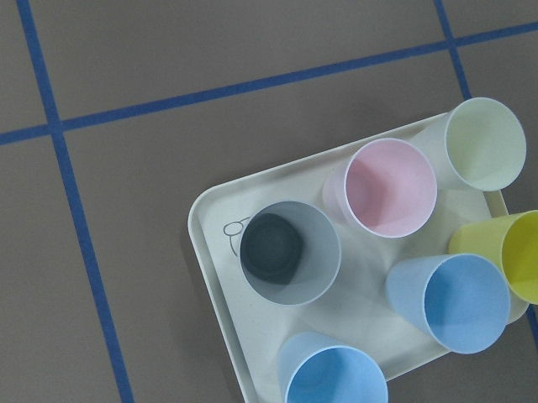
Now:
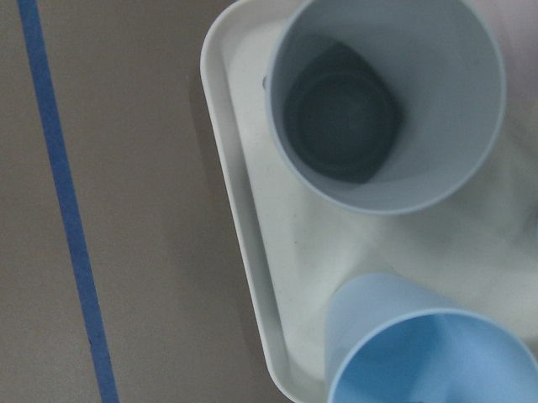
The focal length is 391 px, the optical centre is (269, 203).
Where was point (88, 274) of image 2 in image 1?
[122, 363]
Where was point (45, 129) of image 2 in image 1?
[89, 274]
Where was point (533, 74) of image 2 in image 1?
[368, 208]
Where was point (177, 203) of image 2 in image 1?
[178, 308]
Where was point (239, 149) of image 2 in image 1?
[213, 270]
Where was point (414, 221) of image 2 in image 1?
[319, 297]
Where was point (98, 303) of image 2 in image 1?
[130, 382]
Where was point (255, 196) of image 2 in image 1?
[226, 296]
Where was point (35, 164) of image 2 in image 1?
[83, 296]
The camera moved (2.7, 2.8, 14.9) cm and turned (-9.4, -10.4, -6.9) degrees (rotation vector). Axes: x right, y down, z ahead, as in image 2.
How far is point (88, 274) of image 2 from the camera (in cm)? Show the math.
Match in image 1: (122, 363)
Lens distortion: small
With the camera's turn undone = (122, 363) rotated by (9.4, 10.4, 6.9) degrees = (191, 274)
Shift in x = 191 − 88 = 103 px
Pixels from centre = 191 − 269 = -78 px
Depth = (focal length × move right − pixels from centre × move ahead) ÷ shift = (391 × 2.7 − (-78) × 14.9) ÷ 103 = (1055.7 − (-1162.2)) ÷ 103 = 2217.9 ÷ 103 = 21.5 cm
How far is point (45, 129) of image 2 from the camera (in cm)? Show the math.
Match in image 1: (89, 274)
Lens distortion: small
With the camera's turn undone = (89, 274) rotated by (9.4, 10.4, 6.9) degrees = (168, 190)
Shift in x = 168 − 45 = 123 px
Pixels from centre = 168 − 269 = -101 px
Depth = (focal length × move right − pixels from centre × move ahead) ÷ shift = (391 × 2.7 − (-101) × 14.9) ÷ 123 = (1055.7 − (-1504.9)) ÷ 123 = 2560.6 ÷ 123 = 20.8 cm
